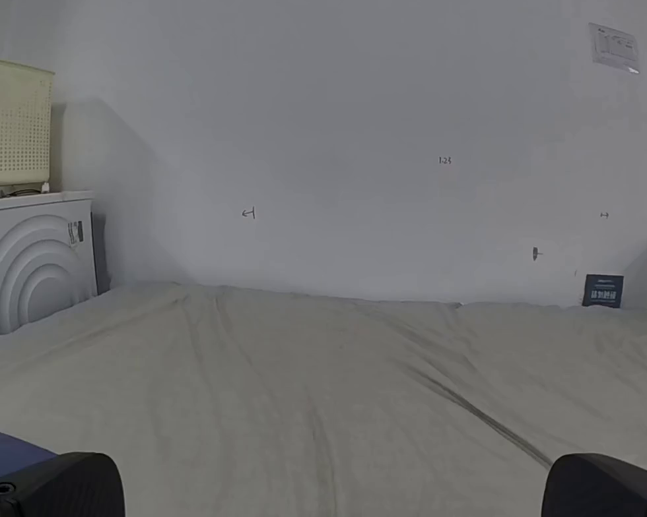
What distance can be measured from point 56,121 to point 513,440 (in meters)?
1.881

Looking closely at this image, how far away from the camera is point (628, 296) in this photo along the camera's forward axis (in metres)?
1.107

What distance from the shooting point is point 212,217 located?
1278 millimetres

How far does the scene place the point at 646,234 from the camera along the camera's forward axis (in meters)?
1.064

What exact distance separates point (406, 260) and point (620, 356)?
28.05 inches

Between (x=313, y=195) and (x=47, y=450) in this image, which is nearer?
(x=47, y=450)

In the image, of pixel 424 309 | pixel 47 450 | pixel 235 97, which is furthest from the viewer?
pixel 235 97

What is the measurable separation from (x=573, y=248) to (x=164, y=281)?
149.2cm

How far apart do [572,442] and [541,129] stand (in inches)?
40.36

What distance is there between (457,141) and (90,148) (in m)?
1.386

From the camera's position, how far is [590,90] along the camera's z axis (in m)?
1.022

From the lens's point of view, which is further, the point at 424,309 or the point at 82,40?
the point at 82,40

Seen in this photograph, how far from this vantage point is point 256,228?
4.142 feet

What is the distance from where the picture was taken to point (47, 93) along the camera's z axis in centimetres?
112.6

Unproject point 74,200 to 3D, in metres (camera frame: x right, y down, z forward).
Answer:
(-0.857, -0.205, 1.108)

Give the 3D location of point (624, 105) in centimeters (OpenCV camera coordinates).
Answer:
(108.6, -57.0, 100.5)

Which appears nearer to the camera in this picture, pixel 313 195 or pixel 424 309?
pixel 424 309

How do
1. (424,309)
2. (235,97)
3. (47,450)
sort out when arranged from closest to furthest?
1. (47,450)
2. (424,309)
3. (235,97)

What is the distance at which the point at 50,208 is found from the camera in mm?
993

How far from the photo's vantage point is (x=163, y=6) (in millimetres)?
1163

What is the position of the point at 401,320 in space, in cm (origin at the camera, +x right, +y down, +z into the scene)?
(20.4, 16.4, 96.6)

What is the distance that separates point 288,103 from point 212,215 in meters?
0.462

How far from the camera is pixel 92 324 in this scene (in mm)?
821
